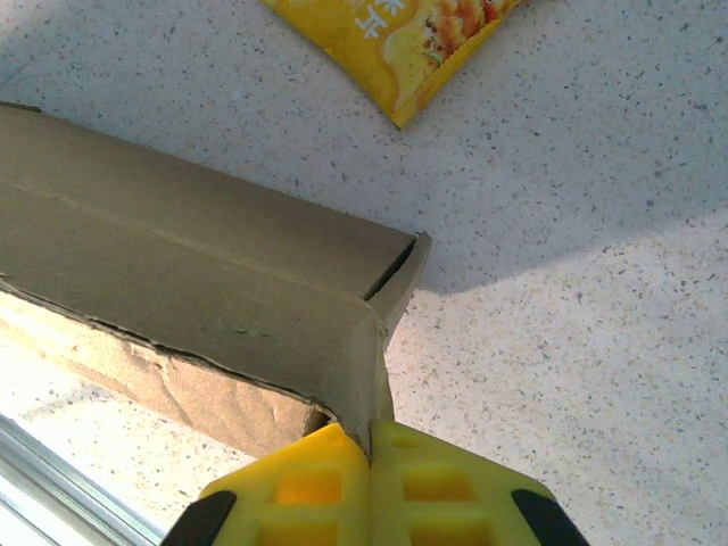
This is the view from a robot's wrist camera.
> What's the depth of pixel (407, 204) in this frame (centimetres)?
Around 28.1 centimetres.
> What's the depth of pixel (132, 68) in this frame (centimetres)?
Around 30.3 centimetres.
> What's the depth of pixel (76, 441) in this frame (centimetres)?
Around 31.9 centimetres.
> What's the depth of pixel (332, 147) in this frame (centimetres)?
Around 28.6 centimetres.
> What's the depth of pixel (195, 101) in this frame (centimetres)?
Around 29.8 centimetres.
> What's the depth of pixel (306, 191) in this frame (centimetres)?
Around 28.9 centimetres.
